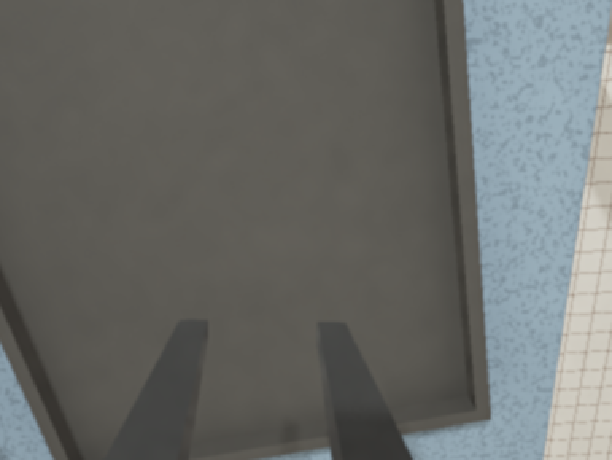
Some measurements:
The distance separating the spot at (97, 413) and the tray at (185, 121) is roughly 16.3 cm.
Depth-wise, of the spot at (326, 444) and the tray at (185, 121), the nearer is the tray at (185, 121).
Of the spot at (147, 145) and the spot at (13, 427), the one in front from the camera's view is the spot at (147, 145).
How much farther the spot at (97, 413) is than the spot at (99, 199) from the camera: 4.1 cm.
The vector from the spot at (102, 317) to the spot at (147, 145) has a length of 9.0 cm.
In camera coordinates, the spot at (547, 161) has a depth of 24.8 cm.
